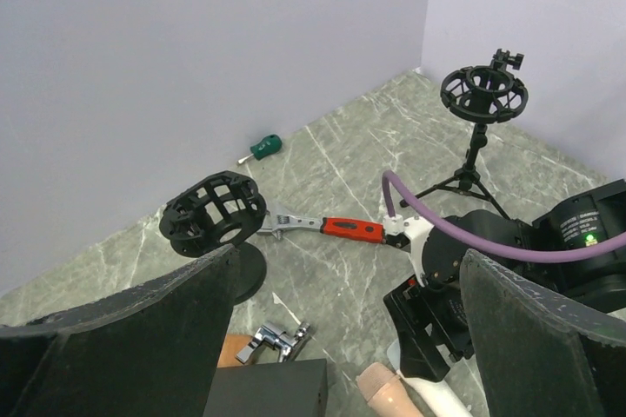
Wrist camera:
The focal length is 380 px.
> After a horizontal flip of this photo, the gripper would be on which side of the metal clamp seen at (269, 336): right or left?
left
> Suppose the image were accidentally flipped top-to-bottom. On which side of centre would the small tripod stand seen at (480, 90) then be, right or left?
right
> Which way, right or left, should the small tripod stand seen at (480, 90) be pushed, as seen from the camera, to bring it to the middle of the picture?
left
